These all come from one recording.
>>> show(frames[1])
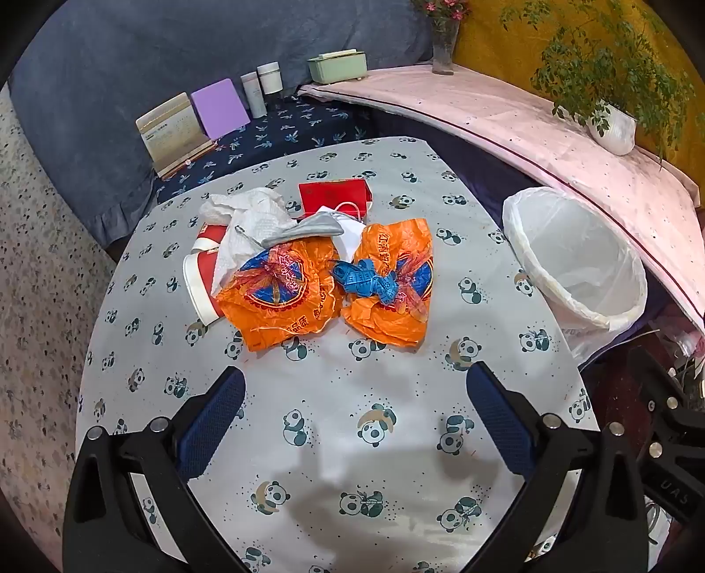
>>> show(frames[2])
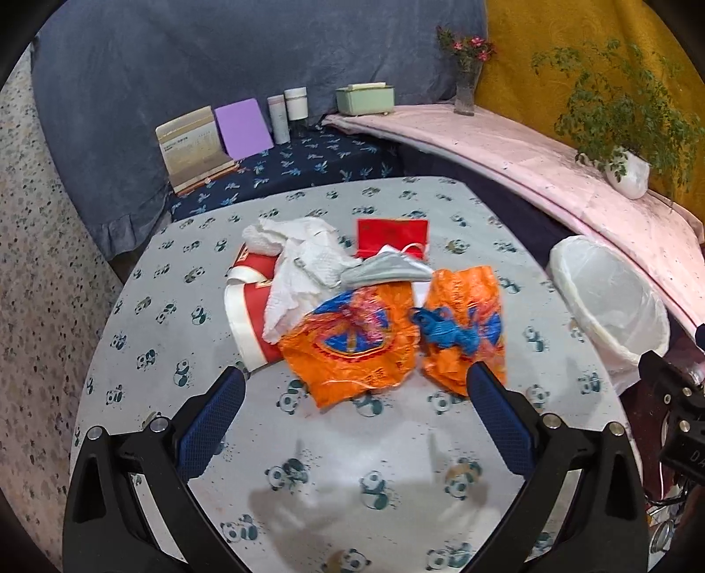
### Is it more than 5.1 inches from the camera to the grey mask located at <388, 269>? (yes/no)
yes

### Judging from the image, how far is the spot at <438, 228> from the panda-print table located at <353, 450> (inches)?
Close to 12.6 inches.

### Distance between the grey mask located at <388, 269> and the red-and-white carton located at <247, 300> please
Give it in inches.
Roughly 5.7 inches.

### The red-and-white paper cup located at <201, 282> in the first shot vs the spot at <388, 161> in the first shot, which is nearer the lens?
That would be the red-and-white paper cup located at <201, 282> in the first shot.

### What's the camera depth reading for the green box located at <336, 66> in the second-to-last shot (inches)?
28.2 inches.

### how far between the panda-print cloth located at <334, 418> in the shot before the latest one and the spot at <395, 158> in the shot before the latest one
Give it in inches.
About 16.9 inches apart.

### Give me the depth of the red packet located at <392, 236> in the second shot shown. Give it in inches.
It's roughly 13.4 inches from the lens.

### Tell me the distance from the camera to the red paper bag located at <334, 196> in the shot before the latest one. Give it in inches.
I'd estimate 13.9 inches.

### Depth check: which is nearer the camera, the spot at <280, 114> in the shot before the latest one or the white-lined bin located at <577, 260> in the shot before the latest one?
The white-lined bin located at <577, 260> in the shot before the latest one is the nearer one.

